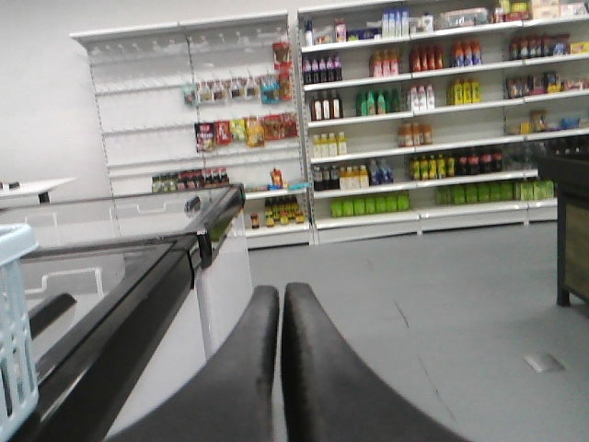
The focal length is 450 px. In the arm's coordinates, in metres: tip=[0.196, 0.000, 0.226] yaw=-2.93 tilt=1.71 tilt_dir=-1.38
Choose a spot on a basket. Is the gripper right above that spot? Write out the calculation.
Basket: at (19, 393)
Where the gripper would land: below the image
Error right in the image ≈ -0.219 m
Error up in the image ≈ 0.215 m
Image right, in the arm's axes = (cos(yaw), sin(yaw)) = (cos(-2.93), sin(-2.93)) = (-0.978, -0.210)
Image up, in the arm's axes = (-sin(yaw), cos(yaw)) = (0.210, -0.978)
Move = error right × image right + error up × image up = -0.219 × (-0.978, -0.210) + 0.215 × (0.210, -0.978) = (0.259, -0.164) m
Goal = tip + move = (0.196, 0.000) + (0.259, -0.164) = (0.455, -0.164) m
Length of the move = √(0.259² + (-0.164)²) = 0.307 m
Lined up (within 0.02 m)? 0.307 ≥ 0.02, so no
